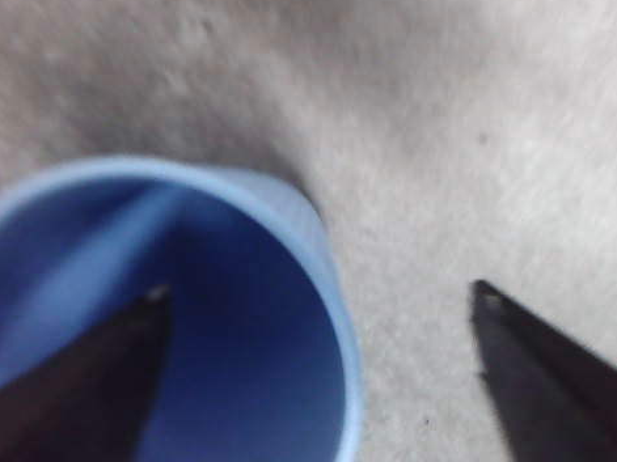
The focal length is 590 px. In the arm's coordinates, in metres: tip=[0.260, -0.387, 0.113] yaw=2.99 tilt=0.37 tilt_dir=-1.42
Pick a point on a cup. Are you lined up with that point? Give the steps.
Cup: at (248, 356)
Spot straight below the gripper: (354, 240)
Error right in the picture: about -0.027 m
Error up in the picture: about -0.026 m
Picture right, in the arm's axes = (cos(yaw), sin(yaw)) = (cos(2.99), sin(2.99)) = (-0.989, 0.151)
Picture up, in the arm's axes = (-sin(yaw), cos(yaw)) = (-0.151, -0.989)
Move = error right * picture right + error up * picture up = -0.027 * (-0.989, 0.151) + (-0.026) * (-0.151, -0.989) = (0.031, 0.022) m
Target = tip + move = (0.260, -0.387) + (0.031, 0.022) = (0.291, -0.365) m
Length of the move = sqrt(0.031^2 + 0.022^2) = 0.038 m
Lined up (within 0.02 m)? 0.038 >= 0.02, so no
